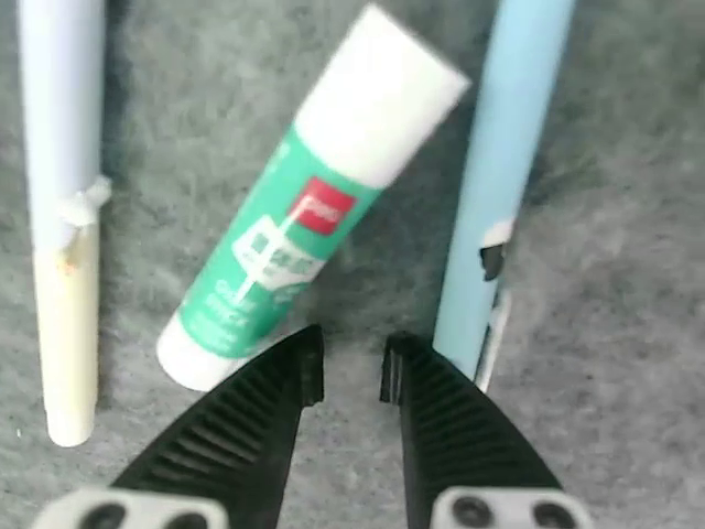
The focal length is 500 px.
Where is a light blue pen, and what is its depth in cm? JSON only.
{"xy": [501, 187], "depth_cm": 8.9}
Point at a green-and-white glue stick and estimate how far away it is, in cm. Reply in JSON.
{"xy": [314, 198], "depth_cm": 8.1}
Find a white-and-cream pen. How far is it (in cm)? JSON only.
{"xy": [61, 220], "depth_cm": 9.5}
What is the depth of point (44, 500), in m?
0.165
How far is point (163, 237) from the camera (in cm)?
10.7
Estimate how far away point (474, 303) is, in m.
0.102
